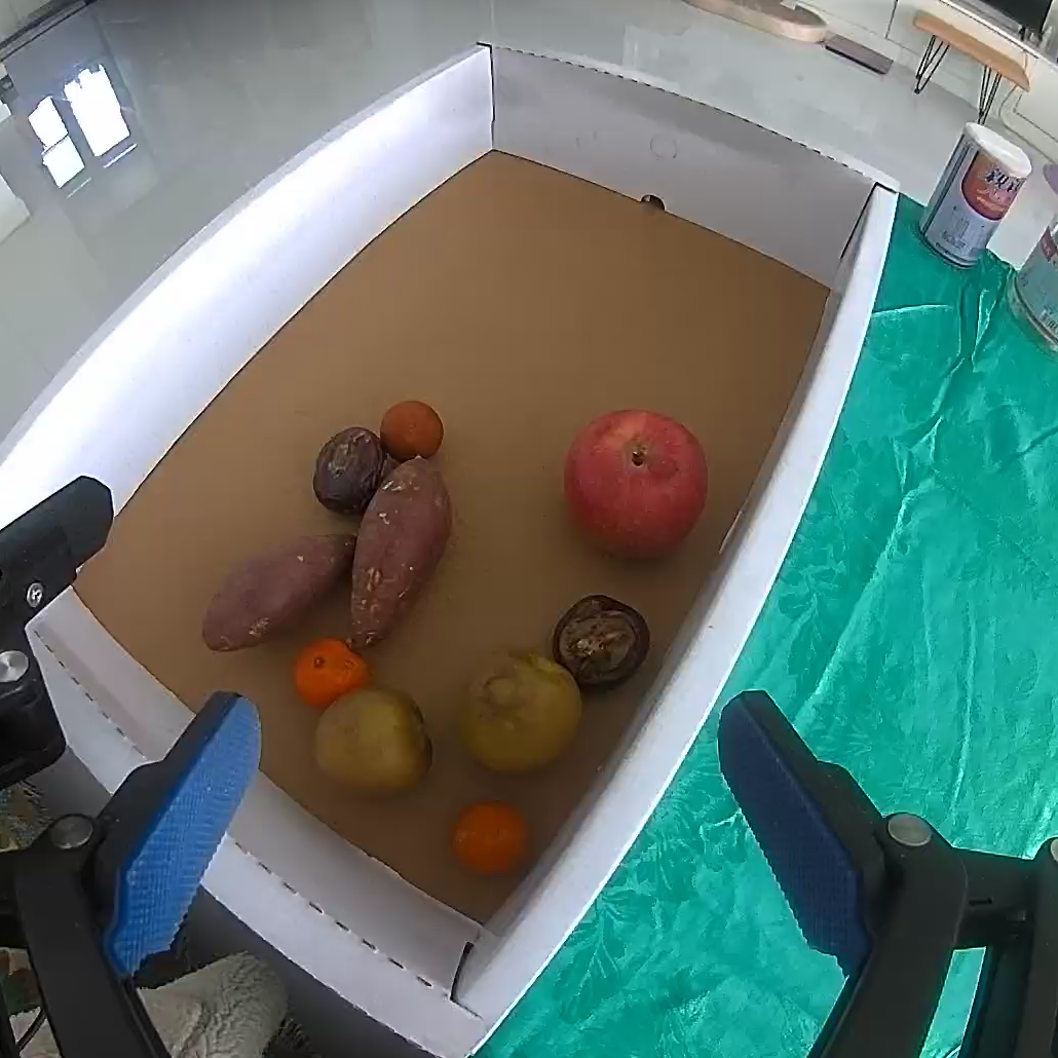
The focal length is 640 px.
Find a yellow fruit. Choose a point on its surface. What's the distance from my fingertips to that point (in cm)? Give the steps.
Where the fingertips would meet: at (490, 700), depth ≈ 12.9 cm
Yellow fruit: at (524, 707), depth ≈ 23.2 cm
Ahead = object depth - fingertip depth = 23.2 - 12.9 = 10.3 cm
Right of the fingertips ≈ 1.4 cm
Down from the fingertips ≈ 3.2 cm
Total distance = √(ahead² + right² + down²) = √(10.3² + 1.4² + 3.2²) = 10.9 cm
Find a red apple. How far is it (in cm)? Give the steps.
Location: (638, 480)
Edge pixels: (635, 410), (635, 558)
Apparent span = 558 - 410 = 148 px
Actual span ≈ 6.6 cm
Distance = focal length × actual span / apparent span = 640 × 6.6 / 148 = 28.5 cm
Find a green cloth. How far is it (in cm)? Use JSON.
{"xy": [1003, 624], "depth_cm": 27.6}
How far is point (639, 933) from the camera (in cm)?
23.3
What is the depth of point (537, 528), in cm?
31.1
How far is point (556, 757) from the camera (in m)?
0.241
